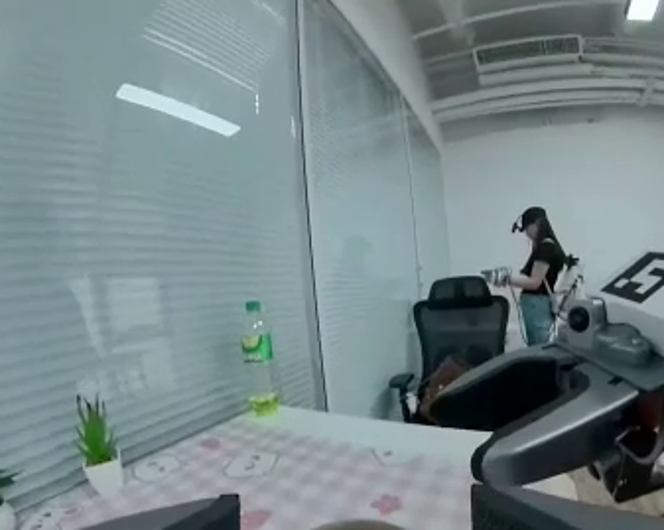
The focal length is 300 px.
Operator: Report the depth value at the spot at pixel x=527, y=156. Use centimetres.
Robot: The depth is 266.4 centimetres.
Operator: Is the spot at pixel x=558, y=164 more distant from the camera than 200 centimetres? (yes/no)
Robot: yes
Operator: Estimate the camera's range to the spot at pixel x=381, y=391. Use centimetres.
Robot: 124.3 centimetres from the camera.
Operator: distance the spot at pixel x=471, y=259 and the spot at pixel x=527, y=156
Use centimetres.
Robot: Around 119.7 centimetres, point to point.
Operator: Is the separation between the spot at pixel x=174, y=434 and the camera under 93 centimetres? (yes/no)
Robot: yes
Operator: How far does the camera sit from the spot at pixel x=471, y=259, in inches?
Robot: 110.4 inches, roughly.
